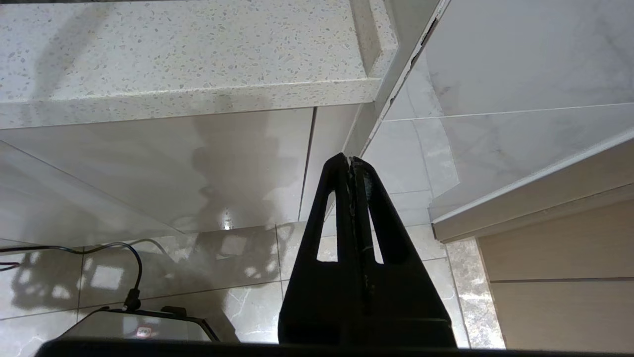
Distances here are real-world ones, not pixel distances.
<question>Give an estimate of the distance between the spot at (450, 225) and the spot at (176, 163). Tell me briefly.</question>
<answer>That's roughly 78.8 cm.</answer>
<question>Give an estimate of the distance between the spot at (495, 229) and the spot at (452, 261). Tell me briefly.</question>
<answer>That's roughly 23.3 cm.</answer>
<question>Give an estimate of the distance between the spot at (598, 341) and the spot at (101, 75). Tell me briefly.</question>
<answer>That's roughly 99.0 cm.</answer>
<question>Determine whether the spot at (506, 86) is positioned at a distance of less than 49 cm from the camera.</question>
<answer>yes</answer>
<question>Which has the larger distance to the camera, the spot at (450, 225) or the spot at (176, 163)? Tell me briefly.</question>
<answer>I think the spot at (450, 225).</answer>
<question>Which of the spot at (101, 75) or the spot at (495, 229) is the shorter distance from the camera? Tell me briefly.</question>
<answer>Looks like the spot at (101, 75).</answer>
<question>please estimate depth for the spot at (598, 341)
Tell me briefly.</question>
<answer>About 68.5 cm from the camera.</answer>
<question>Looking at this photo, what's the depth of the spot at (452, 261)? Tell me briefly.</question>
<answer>Approximately 100.1 cm.</answer>
